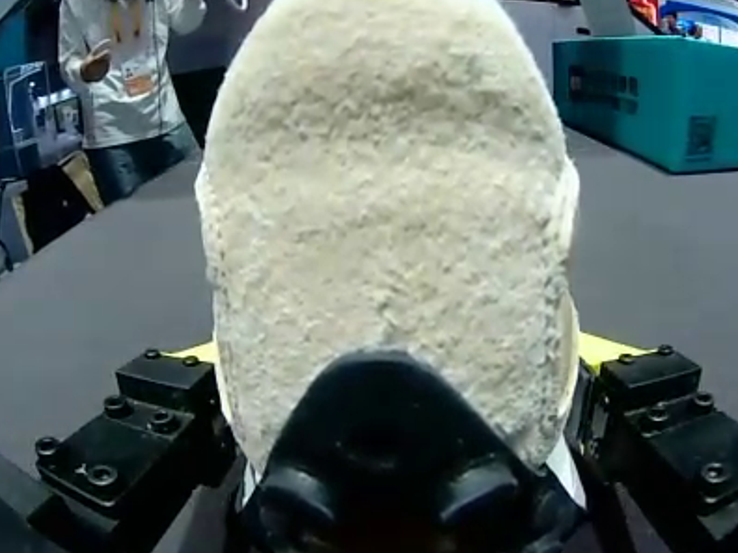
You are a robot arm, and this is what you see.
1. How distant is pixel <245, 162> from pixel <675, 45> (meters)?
About 0.399 meters.
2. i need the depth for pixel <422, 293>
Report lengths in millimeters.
About 63 millimeters.
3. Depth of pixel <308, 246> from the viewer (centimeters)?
Around 6.5 centimeters.
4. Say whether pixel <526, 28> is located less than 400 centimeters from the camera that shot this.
Yes
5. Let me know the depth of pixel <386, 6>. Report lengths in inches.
The depth is 2.1 inches.
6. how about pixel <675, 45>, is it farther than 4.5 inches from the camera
Yes
